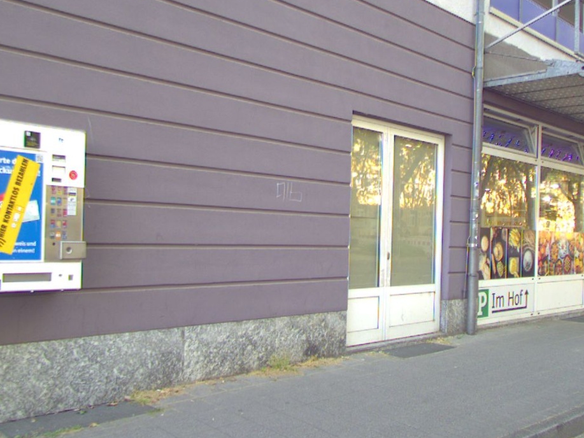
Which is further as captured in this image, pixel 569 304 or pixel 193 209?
pixel 569 304

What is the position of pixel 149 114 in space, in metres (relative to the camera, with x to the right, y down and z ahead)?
(-1.10, -0.77, 4.87)

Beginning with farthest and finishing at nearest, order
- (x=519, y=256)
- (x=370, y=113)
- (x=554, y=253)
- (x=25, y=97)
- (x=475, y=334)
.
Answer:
(x=554, y=253) → (x=519, y=256) → (x=475, y=334) → (x=370, y=113) → (x=25, y=97)

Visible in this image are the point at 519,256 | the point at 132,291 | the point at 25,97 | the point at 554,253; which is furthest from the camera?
the point at 554,253

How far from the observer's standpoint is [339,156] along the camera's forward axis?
6408 millimetres

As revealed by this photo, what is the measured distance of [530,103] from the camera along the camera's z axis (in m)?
9.42

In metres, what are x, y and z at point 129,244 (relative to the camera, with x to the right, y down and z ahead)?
(-1.23, 0.18, 4.76)

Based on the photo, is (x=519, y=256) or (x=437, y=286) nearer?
(x=437, y=286)

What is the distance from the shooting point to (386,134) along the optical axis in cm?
716

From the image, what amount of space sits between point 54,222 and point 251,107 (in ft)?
7.16

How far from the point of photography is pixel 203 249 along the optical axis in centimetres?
522

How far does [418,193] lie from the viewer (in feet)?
25.3

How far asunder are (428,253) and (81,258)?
4.63m

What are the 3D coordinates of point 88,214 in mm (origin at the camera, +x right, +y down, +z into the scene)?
(-1464, -33, 4515)

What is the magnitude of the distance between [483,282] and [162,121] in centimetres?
546

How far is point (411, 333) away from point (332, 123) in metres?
2.68

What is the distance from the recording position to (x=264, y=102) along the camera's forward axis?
18.8 feet

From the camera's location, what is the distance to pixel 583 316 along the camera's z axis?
10.4m

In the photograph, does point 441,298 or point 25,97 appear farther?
point 441,298

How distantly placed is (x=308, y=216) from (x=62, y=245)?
2653 millimetres

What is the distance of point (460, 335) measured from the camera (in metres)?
7.83

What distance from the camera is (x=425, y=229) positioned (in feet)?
25.6

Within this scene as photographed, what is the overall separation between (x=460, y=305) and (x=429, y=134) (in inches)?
83.5
